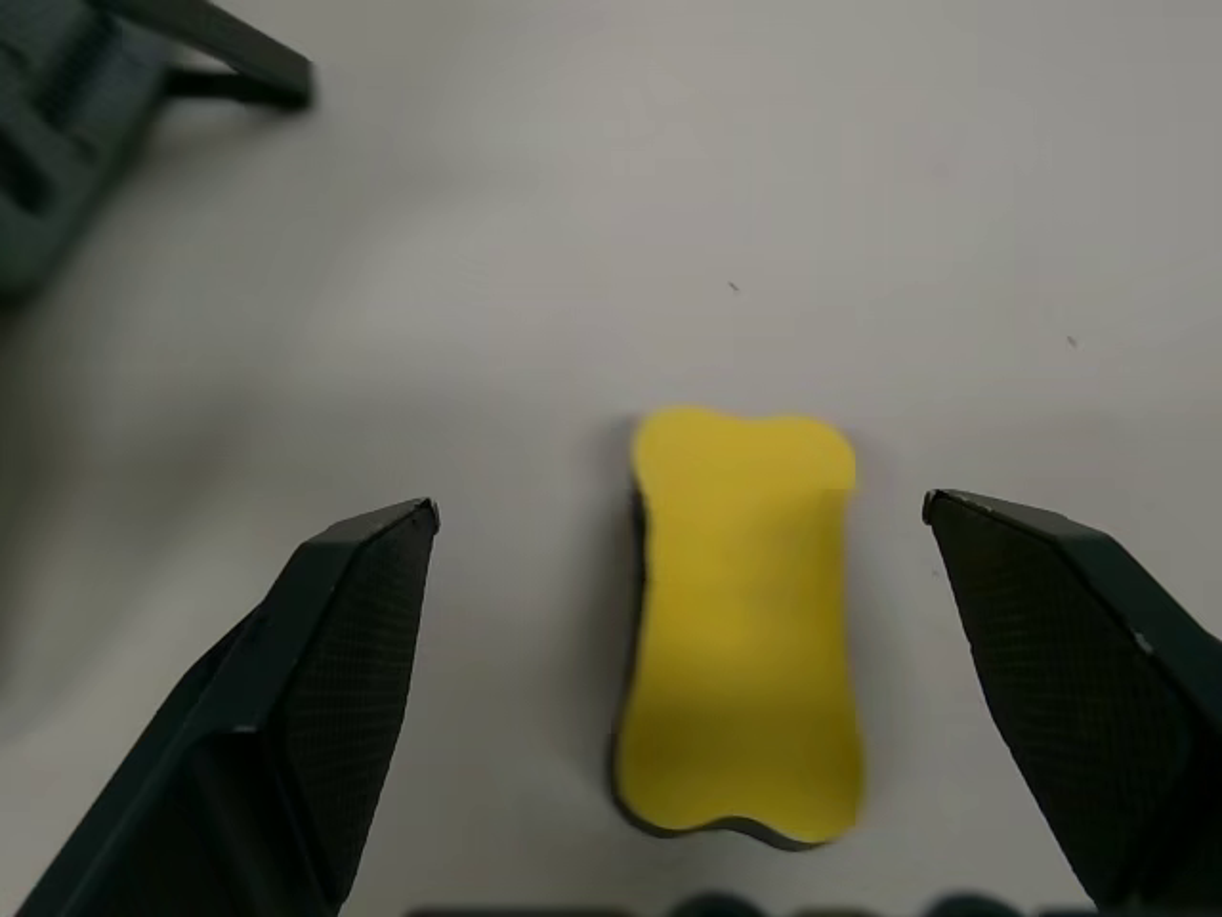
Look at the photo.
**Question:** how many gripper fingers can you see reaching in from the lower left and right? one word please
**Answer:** two

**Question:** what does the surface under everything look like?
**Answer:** it's a plain, light greyish surface with a few tiny dark marks.

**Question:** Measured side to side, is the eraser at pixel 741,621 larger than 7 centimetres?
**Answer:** no

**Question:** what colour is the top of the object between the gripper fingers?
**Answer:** it's yellow.

